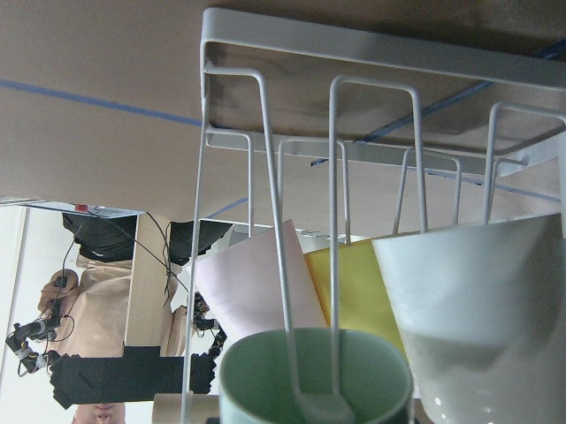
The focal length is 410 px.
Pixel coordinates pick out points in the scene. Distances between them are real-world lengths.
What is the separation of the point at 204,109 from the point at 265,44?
2.86 inches

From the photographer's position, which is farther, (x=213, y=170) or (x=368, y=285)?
(x=213, y=170)

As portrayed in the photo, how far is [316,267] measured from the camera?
0.863 feet

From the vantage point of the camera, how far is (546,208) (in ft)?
1.592

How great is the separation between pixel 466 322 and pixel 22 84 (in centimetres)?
26.1

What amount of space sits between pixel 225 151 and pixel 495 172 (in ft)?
0.691

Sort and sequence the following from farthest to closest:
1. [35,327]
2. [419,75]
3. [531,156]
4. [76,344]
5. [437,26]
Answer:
[76,344] > [35,327] > [531,156] > [419,75] > [437,26]

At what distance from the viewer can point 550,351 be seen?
0.488ft

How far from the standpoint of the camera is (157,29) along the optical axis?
0.590ft

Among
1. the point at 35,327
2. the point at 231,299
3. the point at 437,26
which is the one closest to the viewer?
the point at 437,26

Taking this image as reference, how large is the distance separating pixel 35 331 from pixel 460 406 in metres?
1.313

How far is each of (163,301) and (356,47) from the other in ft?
4.017

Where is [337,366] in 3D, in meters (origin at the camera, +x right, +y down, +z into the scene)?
(0.022, 0.063, 0.170)

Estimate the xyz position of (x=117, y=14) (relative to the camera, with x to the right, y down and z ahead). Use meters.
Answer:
(-0.069, -0.083, 0.171)

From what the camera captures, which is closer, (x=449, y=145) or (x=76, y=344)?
(x=449, y=145)

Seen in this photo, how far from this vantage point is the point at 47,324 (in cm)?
121.1

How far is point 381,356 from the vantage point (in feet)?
0.522

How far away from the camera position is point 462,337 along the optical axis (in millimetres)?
154

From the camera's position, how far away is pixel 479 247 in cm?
14.8

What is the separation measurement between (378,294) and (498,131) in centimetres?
13.5

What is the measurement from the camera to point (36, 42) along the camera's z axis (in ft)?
0.636

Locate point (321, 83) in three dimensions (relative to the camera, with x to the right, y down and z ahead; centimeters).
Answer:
(2.0, -7.0, 21.9)
